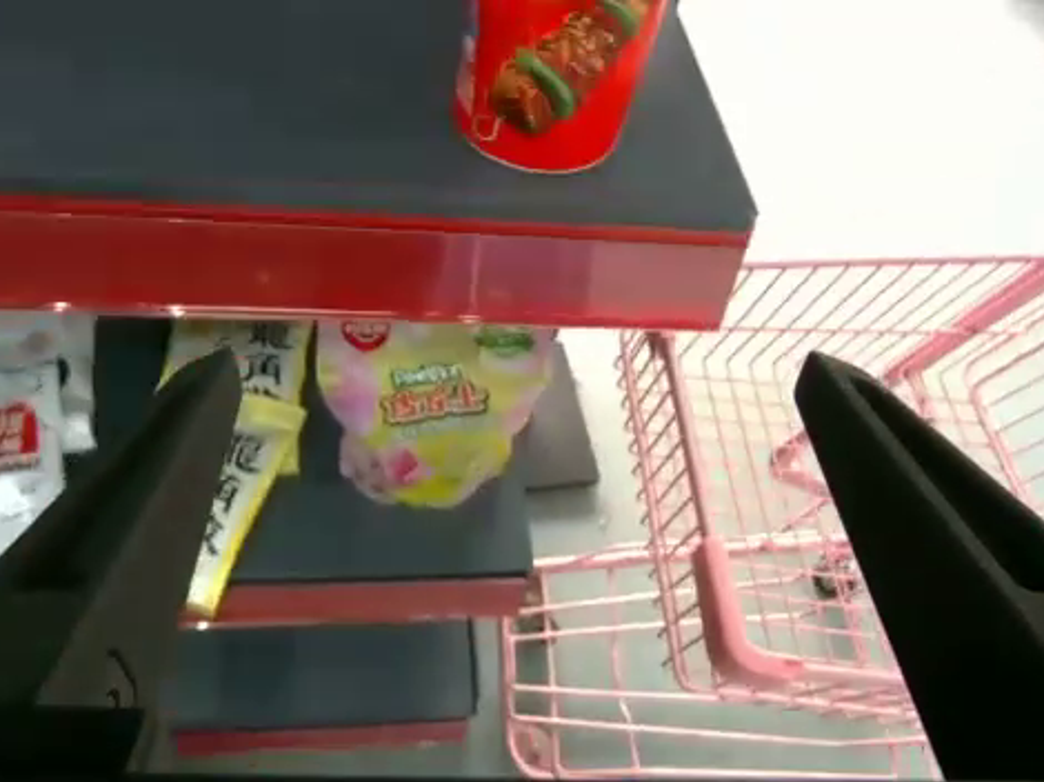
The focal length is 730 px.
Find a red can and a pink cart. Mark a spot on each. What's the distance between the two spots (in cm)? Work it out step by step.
Red can: pixel (556, 65), depth ≈ 23.4 cm
Pink cart: pixel (725, 614), depth ≈ 43.1 cm
Offset across the image ≈ 26.8 cm
Depth offset = 43.1 - 23.4 = 19.7 cm
Total distance = sqrt(offset across the image^2 + depth offset^2) = sqrt(26.8^2 + 19.7^2) = 33.3 cm
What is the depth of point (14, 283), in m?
0.24
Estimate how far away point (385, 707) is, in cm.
92.1
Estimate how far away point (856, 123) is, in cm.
180.2
